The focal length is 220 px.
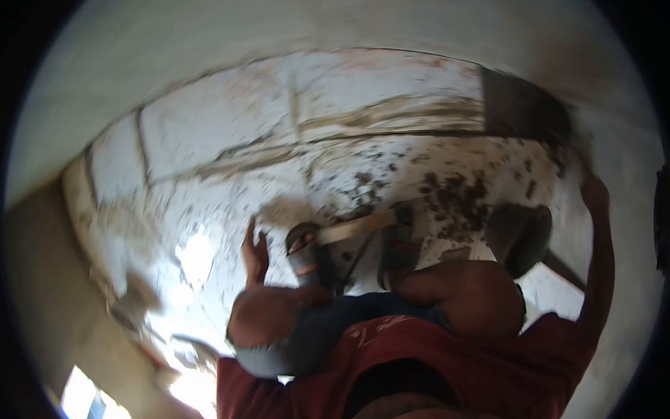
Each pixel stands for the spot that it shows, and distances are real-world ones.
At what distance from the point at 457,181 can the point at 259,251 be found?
0.535 metres

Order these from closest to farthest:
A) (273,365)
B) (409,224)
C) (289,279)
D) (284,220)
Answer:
(273,365), (409,224), (284,220), (289,279)

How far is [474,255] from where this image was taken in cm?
61.0

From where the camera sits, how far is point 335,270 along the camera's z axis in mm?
607

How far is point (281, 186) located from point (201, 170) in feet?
0.778

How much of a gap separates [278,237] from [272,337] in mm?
412

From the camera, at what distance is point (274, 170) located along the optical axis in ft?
1.684

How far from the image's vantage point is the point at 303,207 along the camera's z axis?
550 millimetres

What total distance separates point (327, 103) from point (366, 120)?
0.097 meters

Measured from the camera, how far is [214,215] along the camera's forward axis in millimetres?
549

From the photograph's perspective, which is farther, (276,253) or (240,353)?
(276,253)

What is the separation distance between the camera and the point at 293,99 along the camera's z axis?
455 millimetres

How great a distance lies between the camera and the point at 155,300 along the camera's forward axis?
67.2cm

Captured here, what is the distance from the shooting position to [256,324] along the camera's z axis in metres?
0.189

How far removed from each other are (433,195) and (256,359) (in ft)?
1.753

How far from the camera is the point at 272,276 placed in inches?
24.44

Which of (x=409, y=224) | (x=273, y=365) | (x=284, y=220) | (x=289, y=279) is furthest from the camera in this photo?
(x=289, y=279)

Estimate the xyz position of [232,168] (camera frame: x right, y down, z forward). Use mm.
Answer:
(-261, -107, 506)

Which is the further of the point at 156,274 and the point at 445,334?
the point at 156,274

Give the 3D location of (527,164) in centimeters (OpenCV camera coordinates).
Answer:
(64.6, -16.3, 50.7)

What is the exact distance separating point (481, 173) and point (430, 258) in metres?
0.301

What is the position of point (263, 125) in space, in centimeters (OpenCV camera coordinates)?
(-17.0, -20.0, 47.3)

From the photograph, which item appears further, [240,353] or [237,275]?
[237,275]
